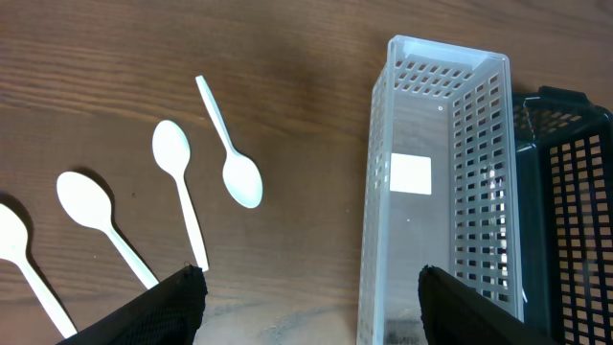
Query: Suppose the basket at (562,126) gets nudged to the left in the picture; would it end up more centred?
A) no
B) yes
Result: B)
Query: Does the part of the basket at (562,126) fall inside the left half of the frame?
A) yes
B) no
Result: B)
